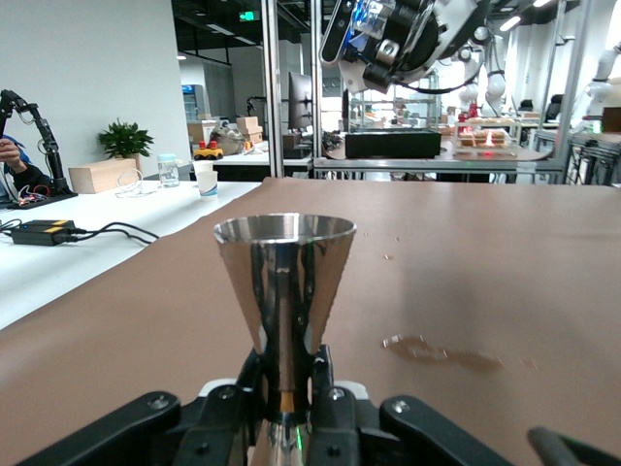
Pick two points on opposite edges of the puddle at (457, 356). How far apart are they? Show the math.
Actual span ≈ 12.6 cm
Edge pixels: (381, 341), (503, 366)
Span in the image = √((503 − 381)² + (366 − 341)²) = 125 px
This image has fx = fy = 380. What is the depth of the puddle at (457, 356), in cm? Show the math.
Depth = focal length × actual span ÷ span in the image = 380 × 12.6 ÷ 125 = 38.3 cm
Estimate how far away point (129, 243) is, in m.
0.794
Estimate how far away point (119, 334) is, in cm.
45.6
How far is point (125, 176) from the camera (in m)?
1.439
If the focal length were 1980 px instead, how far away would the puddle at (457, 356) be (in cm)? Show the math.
Depth = focal length × actual span ÷ span in the image = 1980 × 12.6 ÷ 125 = 199.6 cm
